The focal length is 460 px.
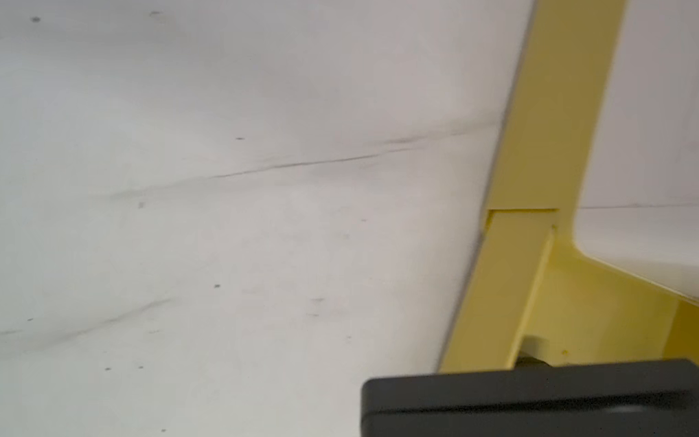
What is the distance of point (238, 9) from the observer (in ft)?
0.733

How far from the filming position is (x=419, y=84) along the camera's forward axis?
10.21 inches

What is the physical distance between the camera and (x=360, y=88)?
246 millimetres

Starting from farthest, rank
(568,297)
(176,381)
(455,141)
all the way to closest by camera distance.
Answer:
(568,297) > (455,141) > (176,381)

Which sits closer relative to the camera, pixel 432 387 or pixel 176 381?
pixel 432 387

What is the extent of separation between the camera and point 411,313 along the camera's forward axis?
0.263 metres

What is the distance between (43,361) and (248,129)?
12.8 centimetres

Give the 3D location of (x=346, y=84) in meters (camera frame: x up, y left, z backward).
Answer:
(0.064, 0.000, -0.244)

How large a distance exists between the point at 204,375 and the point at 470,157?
18.4 centimetres

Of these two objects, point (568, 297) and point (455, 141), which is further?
point (568, 297)

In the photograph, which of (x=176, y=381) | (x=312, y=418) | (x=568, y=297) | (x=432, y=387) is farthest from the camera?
(x=568, y=297)

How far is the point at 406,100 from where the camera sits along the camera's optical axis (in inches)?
10.12

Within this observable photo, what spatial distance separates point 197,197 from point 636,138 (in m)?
0.199

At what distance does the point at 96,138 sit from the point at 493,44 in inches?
8.53

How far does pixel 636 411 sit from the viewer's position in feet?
0.252

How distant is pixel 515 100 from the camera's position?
280 mm

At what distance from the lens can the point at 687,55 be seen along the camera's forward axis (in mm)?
190

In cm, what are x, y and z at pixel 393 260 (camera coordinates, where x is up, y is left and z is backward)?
(-2.3, -2.6, -25.7)

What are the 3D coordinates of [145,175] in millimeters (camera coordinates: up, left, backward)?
(17, 89, -210)

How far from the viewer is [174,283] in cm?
21.6

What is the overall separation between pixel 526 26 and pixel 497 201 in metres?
0.105

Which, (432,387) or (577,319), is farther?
(577,319)

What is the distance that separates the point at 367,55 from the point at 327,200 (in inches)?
2.94
